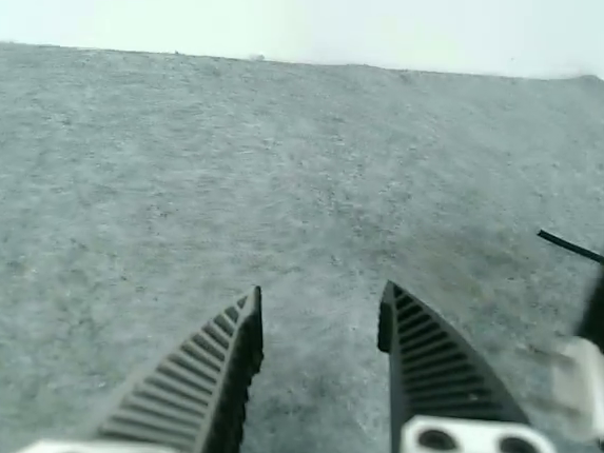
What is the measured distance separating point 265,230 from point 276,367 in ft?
0.233

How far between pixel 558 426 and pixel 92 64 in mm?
335

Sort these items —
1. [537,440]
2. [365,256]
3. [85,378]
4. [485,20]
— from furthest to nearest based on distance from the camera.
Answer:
[485,20] → [365,256] → [85,378] → [537,440]

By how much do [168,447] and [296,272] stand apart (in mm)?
153

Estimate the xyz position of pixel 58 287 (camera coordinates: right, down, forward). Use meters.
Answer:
(-0.096, 0.024, 0.189)

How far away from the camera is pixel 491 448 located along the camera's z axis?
0.068 m

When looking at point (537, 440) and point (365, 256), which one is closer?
point (537, 440)

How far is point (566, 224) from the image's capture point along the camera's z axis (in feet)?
1.023

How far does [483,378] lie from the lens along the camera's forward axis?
0.084m

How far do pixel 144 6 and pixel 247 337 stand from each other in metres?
0.317

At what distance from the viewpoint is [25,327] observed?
17.7 cm

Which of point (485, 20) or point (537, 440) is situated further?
point (485, 20)

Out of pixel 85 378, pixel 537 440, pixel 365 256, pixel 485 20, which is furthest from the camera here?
pixel 485 20

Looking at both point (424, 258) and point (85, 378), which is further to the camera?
point (424, 258)

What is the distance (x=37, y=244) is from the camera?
19.8 cm

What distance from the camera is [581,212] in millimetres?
325

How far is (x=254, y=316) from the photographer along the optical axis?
0.118 metres

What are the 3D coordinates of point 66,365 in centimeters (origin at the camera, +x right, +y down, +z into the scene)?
(-8.4, 5.0, 17.3)

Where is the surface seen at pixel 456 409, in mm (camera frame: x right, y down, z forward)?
(25, 29, 78)

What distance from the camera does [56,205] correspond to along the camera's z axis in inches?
8.44

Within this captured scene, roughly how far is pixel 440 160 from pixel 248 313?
23.8 centimetres

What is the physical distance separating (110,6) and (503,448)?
14.59 inches

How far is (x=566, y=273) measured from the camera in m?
0.284
